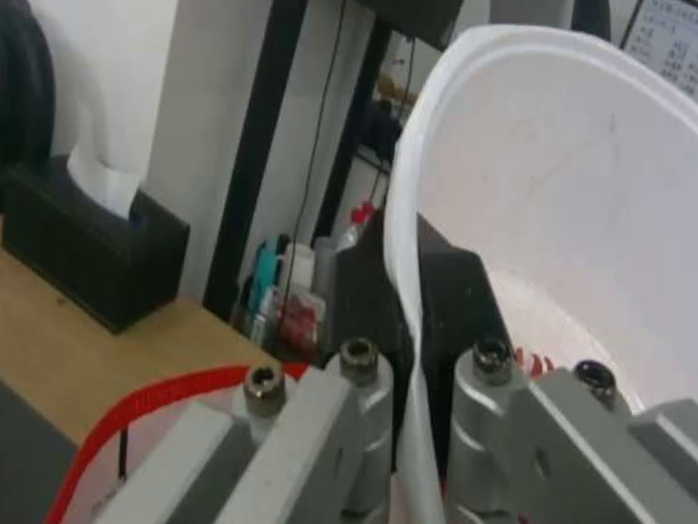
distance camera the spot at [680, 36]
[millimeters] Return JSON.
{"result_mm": 1891}

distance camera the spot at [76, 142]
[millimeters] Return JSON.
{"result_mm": 759}

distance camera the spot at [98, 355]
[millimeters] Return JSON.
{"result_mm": 569}

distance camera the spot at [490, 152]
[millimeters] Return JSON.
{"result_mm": 190}

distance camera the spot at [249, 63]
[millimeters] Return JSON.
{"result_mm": 853}

